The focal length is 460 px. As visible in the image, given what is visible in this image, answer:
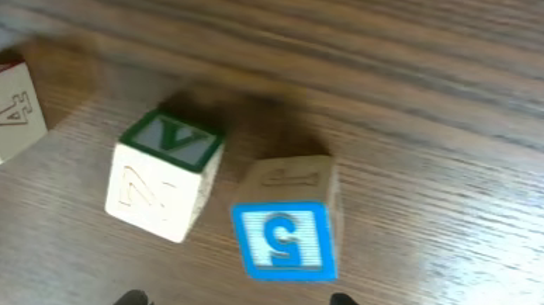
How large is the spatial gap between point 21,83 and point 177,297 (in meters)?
0.12

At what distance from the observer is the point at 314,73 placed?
0.489 feet

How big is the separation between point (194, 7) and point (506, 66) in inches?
3.79

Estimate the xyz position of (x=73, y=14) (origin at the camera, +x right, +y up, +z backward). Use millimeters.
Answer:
(-71, 49, -156)

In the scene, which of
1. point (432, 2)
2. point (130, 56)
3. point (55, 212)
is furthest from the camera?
point (55, 212)

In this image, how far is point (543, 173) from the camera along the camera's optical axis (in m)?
0.15

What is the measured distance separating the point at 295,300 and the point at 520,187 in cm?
9.6

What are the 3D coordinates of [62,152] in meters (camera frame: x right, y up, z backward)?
(-0.088, 0.000, -0.185)

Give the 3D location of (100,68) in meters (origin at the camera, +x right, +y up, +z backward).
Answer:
(-0.064, 0.031, -0.164)

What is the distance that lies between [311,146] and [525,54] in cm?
6.9

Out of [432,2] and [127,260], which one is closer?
[432,2]

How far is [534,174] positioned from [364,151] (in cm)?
5.2

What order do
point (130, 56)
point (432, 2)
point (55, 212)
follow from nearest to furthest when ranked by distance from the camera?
1. point (432, 2)
2. point (130, 56)
3. point (55, 212)

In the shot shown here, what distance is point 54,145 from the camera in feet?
0.60

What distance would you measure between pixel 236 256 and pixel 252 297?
23 mm

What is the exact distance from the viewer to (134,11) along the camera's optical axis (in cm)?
15.1

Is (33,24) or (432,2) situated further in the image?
(33,24)

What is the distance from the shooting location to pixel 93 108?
0.17 meters

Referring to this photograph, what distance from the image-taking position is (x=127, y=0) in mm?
150

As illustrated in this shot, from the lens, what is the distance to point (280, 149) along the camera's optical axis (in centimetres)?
16.4

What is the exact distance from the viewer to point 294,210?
137 millimetres

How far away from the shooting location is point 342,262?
0.595 ft

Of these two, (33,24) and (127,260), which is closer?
(33,24)
